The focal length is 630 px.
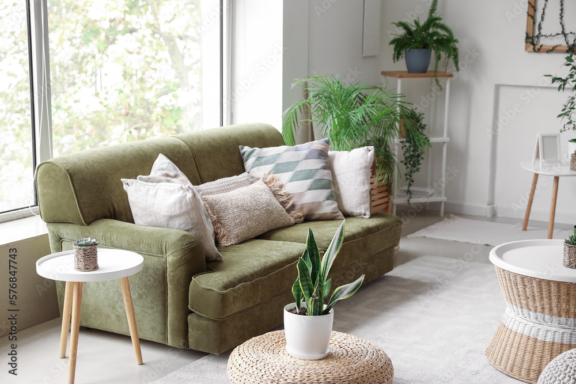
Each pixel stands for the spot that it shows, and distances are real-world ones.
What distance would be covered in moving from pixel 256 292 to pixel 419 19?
12.6 feet

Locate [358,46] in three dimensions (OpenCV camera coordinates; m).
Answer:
(0.61, -1.25, 5.42)

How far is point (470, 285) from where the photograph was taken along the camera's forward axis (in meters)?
3.72

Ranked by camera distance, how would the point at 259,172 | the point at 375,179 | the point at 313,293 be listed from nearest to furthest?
the point at 313,293 → the point at 259,172 → the point at 375,179

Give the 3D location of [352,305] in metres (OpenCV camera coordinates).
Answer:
(0.35, 0.61, 3.36)

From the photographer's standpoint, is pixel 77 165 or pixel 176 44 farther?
pixel 176 44

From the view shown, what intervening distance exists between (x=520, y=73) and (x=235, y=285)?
370 cm

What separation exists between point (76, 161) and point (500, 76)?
12.5ft

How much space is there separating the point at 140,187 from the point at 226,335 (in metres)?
0.77

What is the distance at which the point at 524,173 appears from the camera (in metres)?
5.42

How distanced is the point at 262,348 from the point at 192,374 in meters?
0.50

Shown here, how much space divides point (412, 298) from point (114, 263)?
1728 mm

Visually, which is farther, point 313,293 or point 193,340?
point 193,340

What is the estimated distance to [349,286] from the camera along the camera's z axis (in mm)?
2066

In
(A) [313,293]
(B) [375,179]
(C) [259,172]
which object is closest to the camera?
(A) [313,293]

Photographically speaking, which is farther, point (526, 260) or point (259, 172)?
point (259, 172)

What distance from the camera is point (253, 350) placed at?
2.16m

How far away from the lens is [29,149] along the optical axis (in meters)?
3.33

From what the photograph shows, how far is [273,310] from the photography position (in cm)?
287

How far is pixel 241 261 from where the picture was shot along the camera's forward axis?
2.82m

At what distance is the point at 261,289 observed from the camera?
8.95 feet

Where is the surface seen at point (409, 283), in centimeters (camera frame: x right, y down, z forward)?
(72, 55, 375)

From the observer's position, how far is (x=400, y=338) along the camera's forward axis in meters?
2.93
